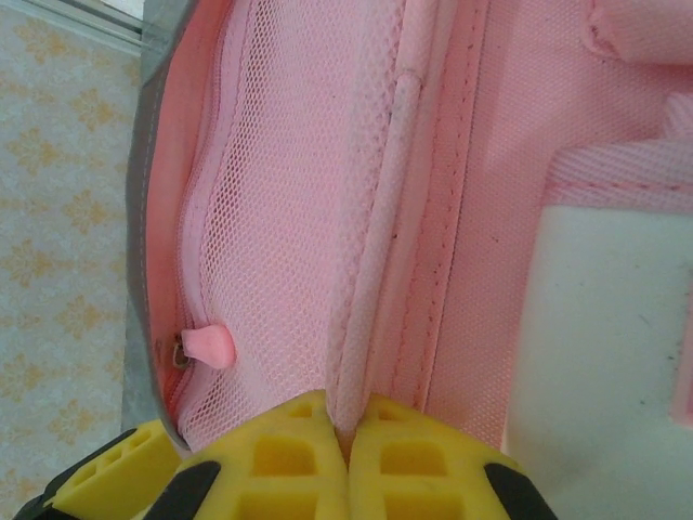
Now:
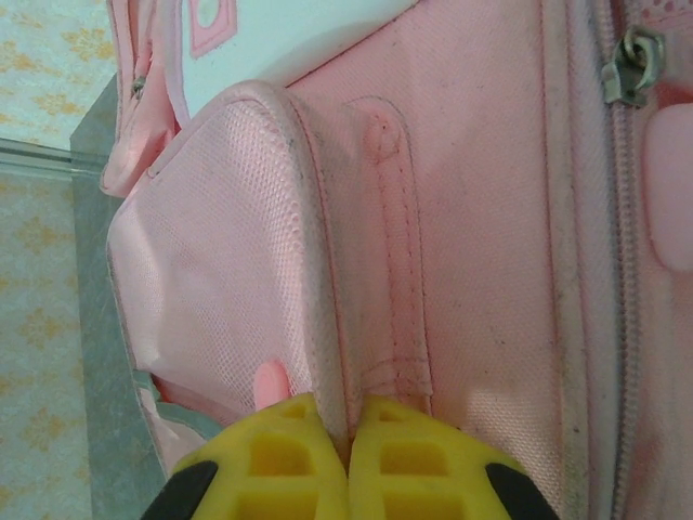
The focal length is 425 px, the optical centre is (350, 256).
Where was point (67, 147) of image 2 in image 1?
[139, 15]
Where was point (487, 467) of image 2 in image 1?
on the gripper
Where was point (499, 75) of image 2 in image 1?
out of view
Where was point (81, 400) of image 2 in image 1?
[118, 295]
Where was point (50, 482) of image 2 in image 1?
[80, 370]
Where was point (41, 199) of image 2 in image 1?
[101, 70]
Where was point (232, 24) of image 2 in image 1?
out of view
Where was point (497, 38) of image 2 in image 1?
out of view
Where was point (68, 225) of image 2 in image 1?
[126, 105]
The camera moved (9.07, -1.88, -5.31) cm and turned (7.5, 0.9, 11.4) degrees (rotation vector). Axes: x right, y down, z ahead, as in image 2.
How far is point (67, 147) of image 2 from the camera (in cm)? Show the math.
Match in image 1: (139, 15)
Lens distortion: small
Without the rotation = (139, 15) rotated by (-7.5, -0.9, -11.4) degrees = (106, 125)
Parallax in x = 106 - 67 = 39 px
Pixels from centre = 106 - 350 = -244 px
Depth = (focal length · move right - pixels from centre · move ahead) / parallax = (425 · 9.07 - (-244) · (-5.31)) / 39 = (3854.75 - 1295.64) / 39 = 2559.11 / 39 = 65.6 cm
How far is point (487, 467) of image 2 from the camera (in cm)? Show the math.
Match in image 1: it moves with the camera, so can't triangulate
Depth ≈ 6.2 cm
